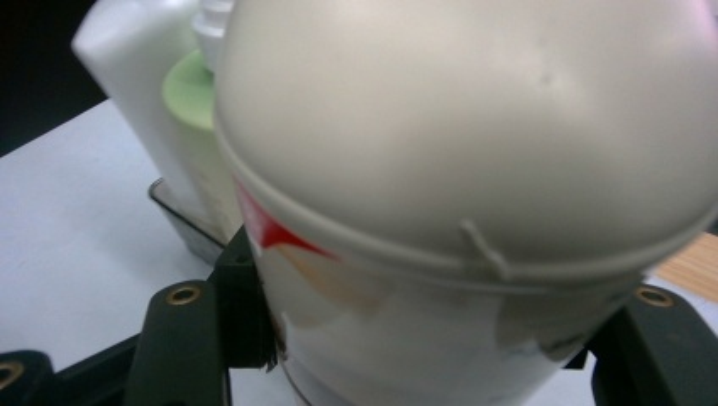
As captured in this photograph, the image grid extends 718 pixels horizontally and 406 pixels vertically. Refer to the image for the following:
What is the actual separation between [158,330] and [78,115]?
0.508 m

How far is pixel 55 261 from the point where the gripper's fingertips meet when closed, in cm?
34.6

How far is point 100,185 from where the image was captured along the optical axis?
1.230 feet

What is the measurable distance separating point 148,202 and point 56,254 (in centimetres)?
8.5

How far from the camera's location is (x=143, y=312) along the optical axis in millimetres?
291

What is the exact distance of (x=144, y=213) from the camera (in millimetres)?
351

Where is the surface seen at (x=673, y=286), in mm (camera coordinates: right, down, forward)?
(272, 73, 315)

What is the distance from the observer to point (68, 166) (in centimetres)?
39.2

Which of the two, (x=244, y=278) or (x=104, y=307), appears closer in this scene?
(x=244, y=278)

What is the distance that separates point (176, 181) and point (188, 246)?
3.64 inches

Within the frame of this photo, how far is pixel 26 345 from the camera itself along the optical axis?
0.274 metres

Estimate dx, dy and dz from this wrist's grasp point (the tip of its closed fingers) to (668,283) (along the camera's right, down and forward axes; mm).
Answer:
(262, 64, 207)

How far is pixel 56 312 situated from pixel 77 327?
0.025 meters

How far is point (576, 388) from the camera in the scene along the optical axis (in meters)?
0.254

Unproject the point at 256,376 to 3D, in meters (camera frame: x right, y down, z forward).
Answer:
(-0.072, 0.124, 0.260)

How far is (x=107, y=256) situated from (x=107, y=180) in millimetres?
99

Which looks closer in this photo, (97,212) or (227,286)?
(227,286)

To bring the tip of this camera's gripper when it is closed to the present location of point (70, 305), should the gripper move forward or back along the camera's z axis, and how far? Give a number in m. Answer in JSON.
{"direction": "forward", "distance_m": 0.182}

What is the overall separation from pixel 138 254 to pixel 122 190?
87 millimetres

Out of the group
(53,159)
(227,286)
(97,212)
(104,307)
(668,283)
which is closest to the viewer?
(227,286)

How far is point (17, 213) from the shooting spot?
35.2 cm

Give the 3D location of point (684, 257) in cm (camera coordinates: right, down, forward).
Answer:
(30.3, 5.2, 33.9)

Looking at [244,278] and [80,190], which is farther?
[80,190]

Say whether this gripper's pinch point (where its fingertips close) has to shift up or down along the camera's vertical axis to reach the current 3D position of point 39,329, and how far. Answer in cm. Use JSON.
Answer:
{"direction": "down", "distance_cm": 9.1}

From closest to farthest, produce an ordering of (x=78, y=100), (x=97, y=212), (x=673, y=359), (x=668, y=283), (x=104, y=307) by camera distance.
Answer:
(x=673, y=359) < (x=104, y=307) < (x=668, y=283) < (x=97, y=212) < (x=78, y=100)

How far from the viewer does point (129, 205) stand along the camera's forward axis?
35.8 centimetres

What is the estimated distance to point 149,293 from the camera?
0.300 metres
